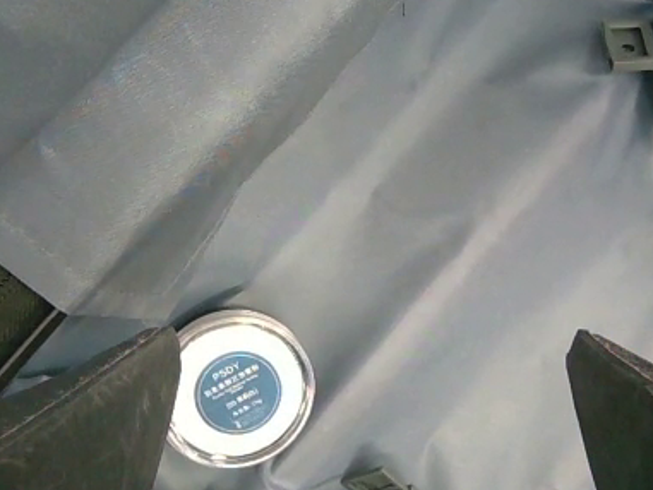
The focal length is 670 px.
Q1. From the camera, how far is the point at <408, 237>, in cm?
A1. ~30.8 centimetres

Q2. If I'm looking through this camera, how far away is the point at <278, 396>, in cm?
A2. ~27.8 centimetres

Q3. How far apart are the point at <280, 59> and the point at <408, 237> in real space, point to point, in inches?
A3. ~5.6 inches

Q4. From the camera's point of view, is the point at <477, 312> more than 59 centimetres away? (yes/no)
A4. no

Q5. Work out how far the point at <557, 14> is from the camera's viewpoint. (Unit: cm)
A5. ~31.5 centimetres

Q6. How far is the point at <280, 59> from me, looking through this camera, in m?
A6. ~0.184 metres

